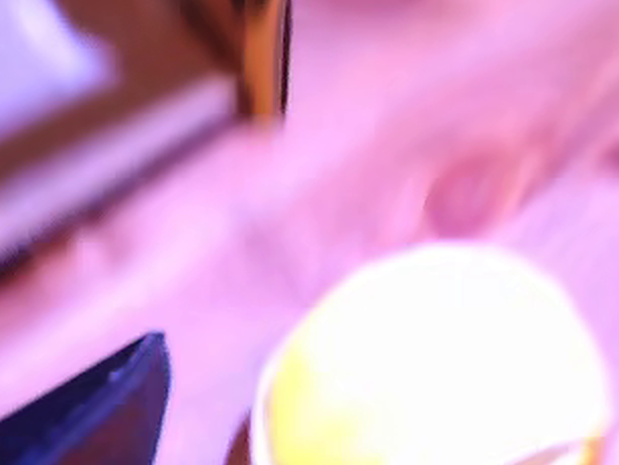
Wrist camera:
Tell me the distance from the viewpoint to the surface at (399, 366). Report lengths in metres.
0.139 metres

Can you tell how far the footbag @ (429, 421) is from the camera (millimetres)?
134 millimetres

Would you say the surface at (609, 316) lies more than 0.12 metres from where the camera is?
Yes

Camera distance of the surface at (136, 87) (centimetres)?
22.0 centimetres

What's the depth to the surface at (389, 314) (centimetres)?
14.5 centimetres

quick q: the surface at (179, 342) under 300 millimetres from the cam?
Yes

